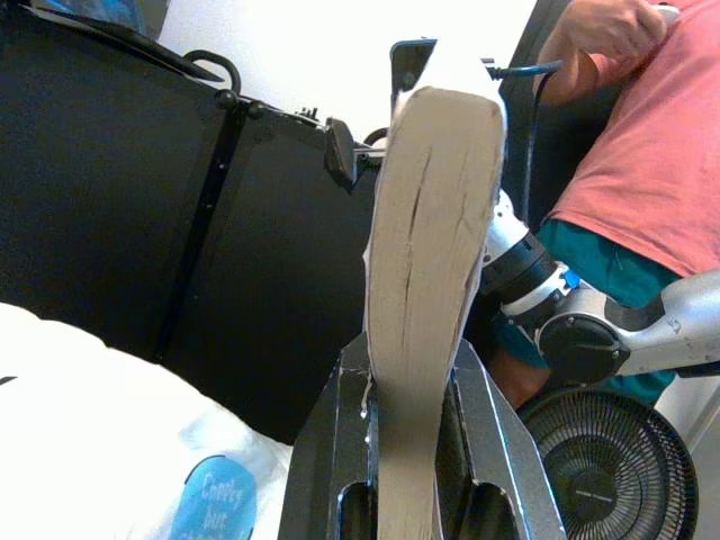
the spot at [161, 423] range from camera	0.356 meters
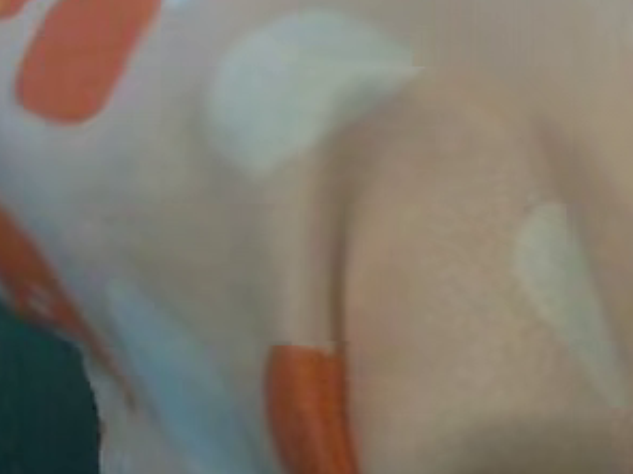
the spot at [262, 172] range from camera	0.070 meters
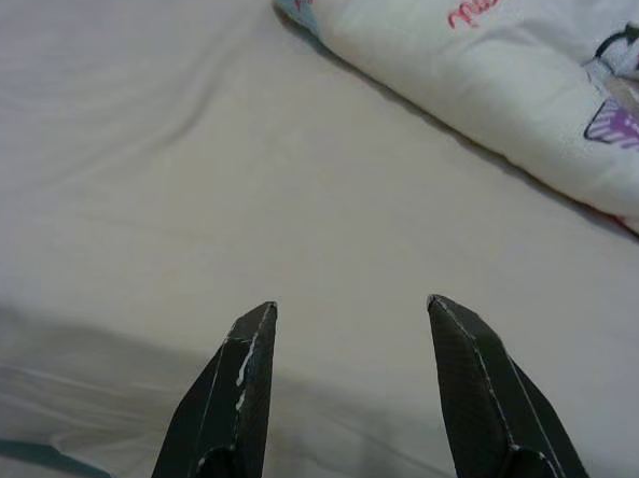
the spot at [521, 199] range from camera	0.357 meters
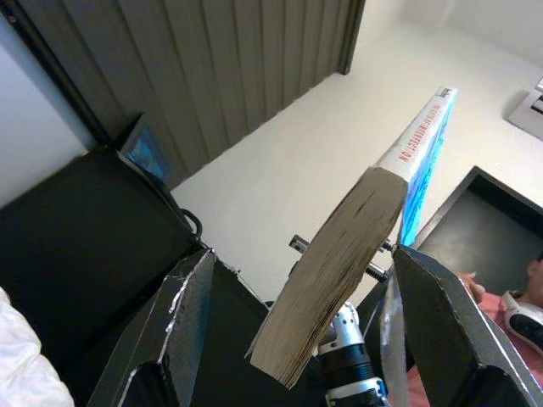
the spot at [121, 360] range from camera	0.068 meters
